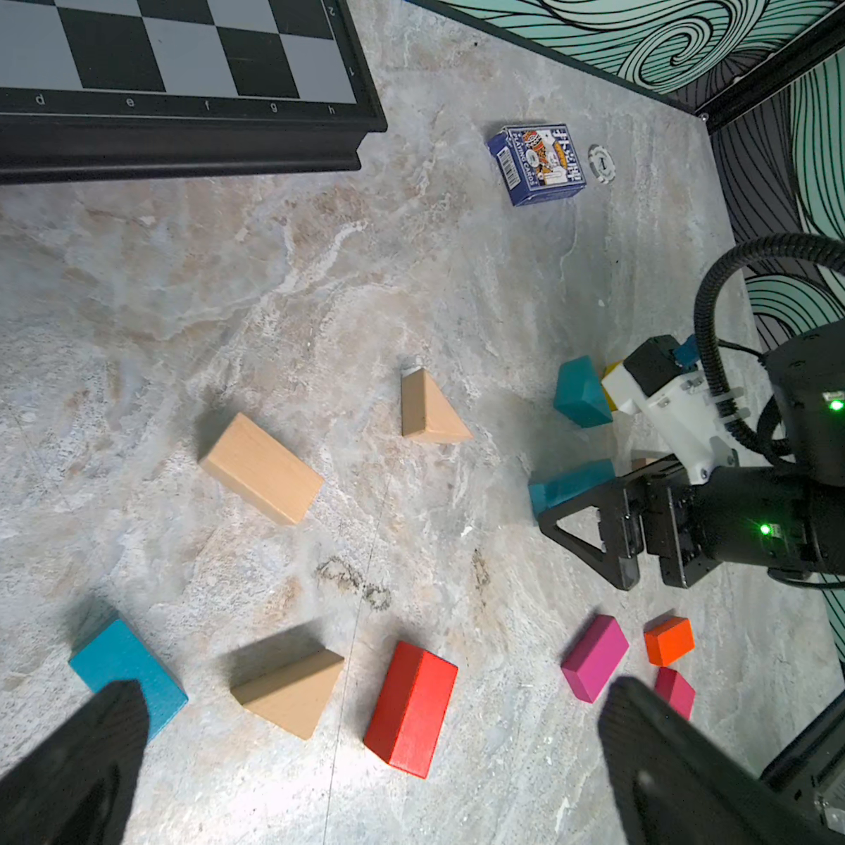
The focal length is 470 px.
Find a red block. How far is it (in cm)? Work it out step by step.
Pixel: (403, 726)
Opposite edges: (379, 698), (443, 720)
Span in pixels = √((443 - 379)² + (720 - 698)²) = 68 px
True span ≈ 3.8 cm
Depth = focal length · true span / span in pixels = 470 · 3.8 / 68 = 26.3 cm
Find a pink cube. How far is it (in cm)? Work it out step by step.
Pixel: (596, 655)
Opposite edges: (573, 691), (619, 624)
Span in pixels = √((619 - 573)² + (691 - 624)²) = 81 px
True span ≈ 6.3 cm
Depth = focal length · true span / span in pixels = 470 · 6.3 / 81 = 36.6 cm
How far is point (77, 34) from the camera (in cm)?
23.0
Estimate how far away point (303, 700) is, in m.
0.242
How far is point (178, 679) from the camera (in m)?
0.241
